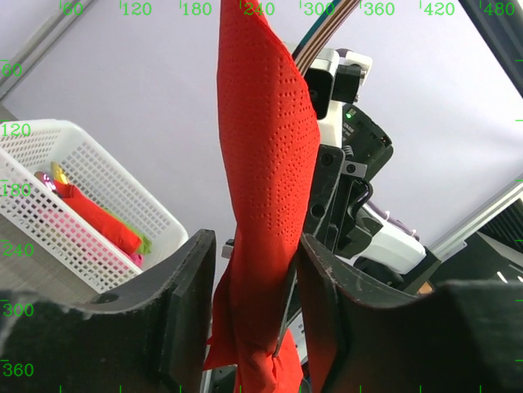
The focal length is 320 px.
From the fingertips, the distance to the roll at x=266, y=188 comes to 0.06 m.
